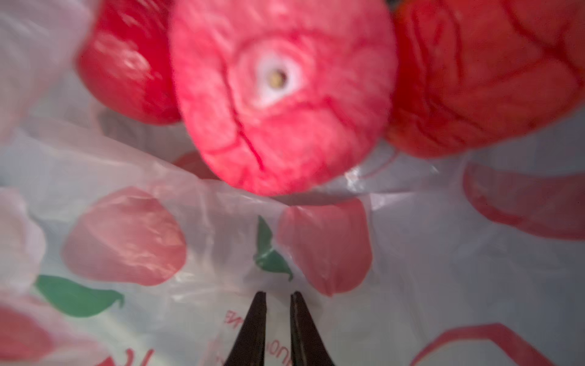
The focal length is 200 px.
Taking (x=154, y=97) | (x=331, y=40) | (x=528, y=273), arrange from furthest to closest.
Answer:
(x=528, y=273) > (x=154, y=97) > (x=331, y=40)

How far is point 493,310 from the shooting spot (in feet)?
0.328

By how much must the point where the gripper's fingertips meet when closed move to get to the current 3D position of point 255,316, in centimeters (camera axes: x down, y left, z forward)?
(-0.5, 1.1, -1.9)

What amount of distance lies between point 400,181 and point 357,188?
0.022 meters

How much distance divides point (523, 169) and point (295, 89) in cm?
11.6

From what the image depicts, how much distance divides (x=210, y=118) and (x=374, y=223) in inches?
3.56

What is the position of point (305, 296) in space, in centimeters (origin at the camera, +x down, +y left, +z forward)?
(5.3, -1.0, 10.3)

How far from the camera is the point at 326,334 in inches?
4.09

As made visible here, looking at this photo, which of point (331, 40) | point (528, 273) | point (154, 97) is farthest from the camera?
point (528, 273)

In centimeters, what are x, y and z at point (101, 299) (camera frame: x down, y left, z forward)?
(5.6, 9.6, 10.7)

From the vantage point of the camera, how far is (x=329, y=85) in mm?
56

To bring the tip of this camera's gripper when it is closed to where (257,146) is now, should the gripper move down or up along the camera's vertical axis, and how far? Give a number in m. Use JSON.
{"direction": "up", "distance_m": 0.061}

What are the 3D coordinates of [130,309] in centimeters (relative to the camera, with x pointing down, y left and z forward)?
(6.2, 8.2, 10.8)

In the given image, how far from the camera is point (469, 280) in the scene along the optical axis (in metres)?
0.102

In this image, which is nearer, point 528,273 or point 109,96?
point 109,96

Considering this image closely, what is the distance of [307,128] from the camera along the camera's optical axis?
58 millimetres

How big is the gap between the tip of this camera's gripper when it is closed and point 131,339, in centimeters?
8.6

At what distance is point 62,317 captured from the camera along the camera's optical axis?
0.353 feet

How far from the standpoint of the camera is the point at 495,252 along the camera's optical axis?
0.101 m

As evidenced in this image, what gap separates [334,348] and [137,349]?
102mm

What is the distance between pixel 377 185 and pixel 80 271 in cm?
15.6

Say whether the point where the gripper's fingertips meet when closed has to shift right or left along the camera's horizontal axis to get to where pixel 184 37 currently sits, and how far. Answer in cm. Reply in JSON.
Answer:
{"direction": "left", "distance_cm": 2.8}

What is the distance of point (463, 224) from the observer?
10.2 cm

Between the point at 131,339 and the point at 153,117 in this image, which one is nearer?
the point at 153,117

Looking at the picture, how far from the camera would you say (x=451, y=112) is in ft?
0.203

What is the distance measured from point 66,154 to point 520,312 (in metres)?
0.213

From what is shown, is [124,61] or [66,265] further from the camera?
[66,265]
